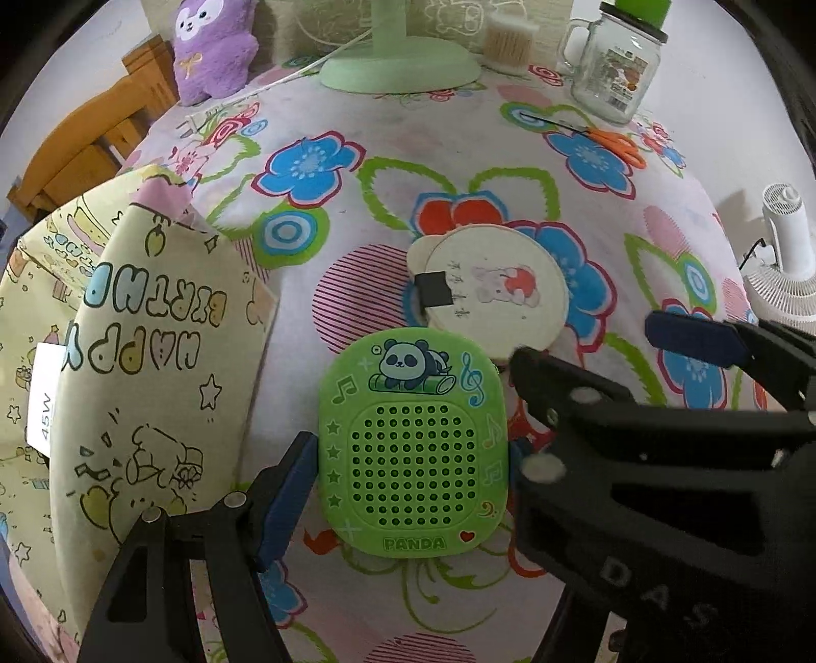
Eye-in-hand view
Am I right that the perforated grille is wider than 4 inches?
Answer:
no
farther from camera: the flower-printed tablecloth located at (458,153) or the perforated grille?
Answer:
The flower-printed tablecloth, it's more distant.
